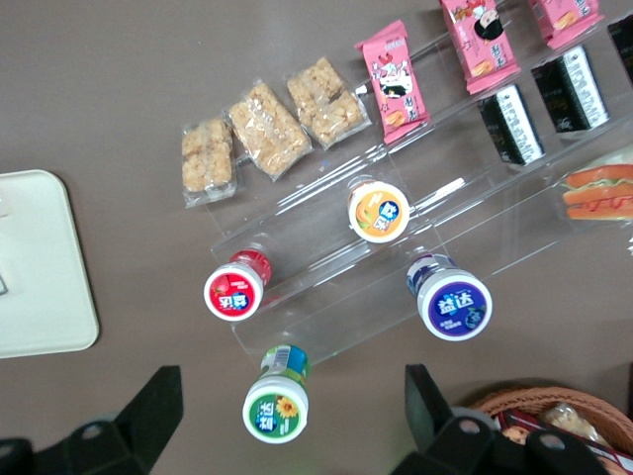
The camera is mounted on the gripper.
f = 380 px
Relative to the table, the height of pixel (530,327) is 0.0 centimeters.
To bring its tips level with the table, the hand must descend 37.6 centimeters.
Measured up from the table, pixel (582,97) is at 14.6 centimeters.
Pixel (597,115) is 14.5 centimeters above the table.
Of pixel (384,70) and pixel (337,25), pixel (384,70) is higher.
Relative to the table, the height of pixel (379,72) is 6.8 centimeters.
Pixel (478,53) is 6.8 centimeters above the table.
